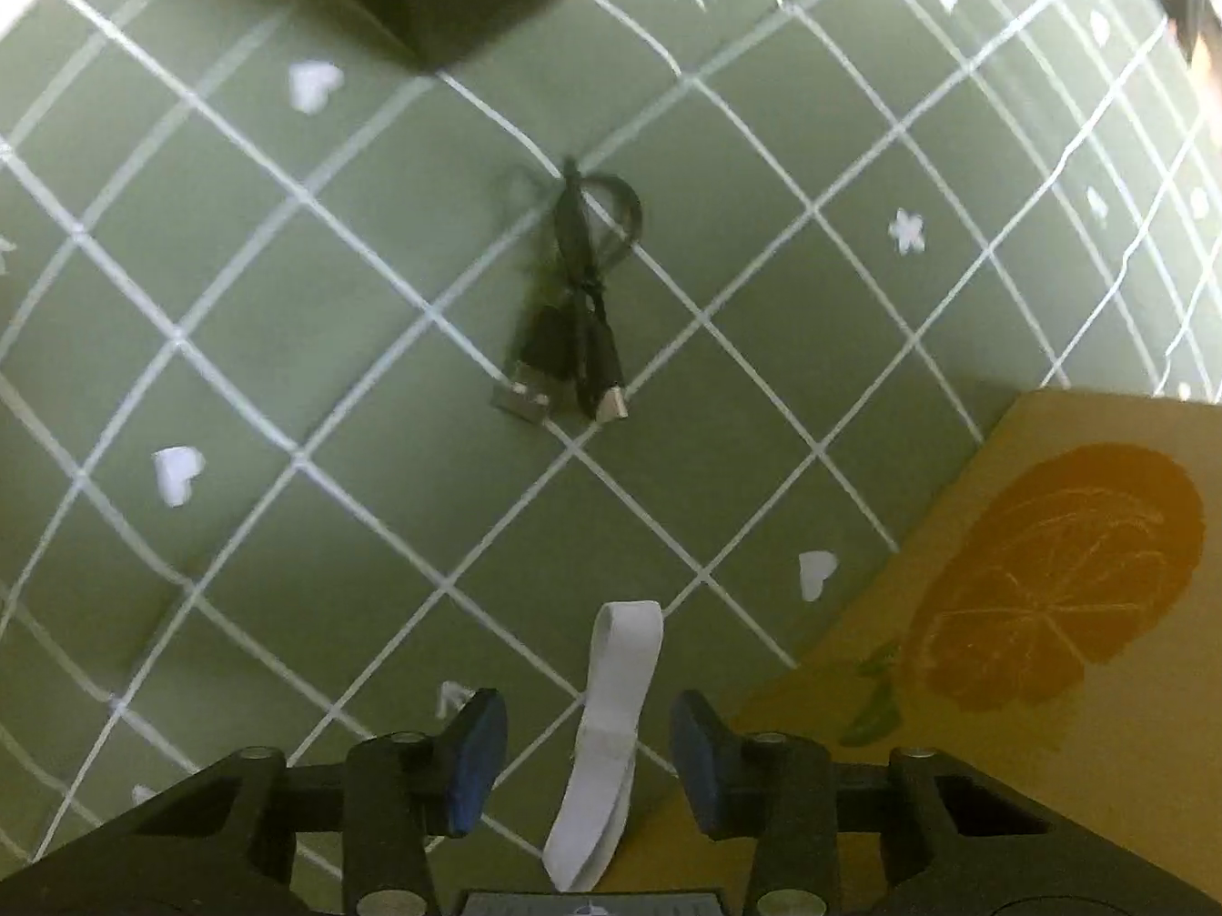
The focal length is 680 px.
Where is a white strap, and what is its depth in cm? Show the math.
Location: (607, 747)
Endpoints: (576, 739), (636, 752)
Size in the image = sqrt((636 - 576)^2 + (752 - 739)^2) = 61 px
Physical size ≈ 1.8 cm
Distance from the camera = focal length * physical size / size in the image = 680 * 1.8 / 61 = 20.1 cm
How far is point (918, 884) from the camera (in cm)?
6.0
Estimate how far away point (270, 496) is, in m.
0.153
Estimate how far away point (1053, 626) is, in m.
0.129
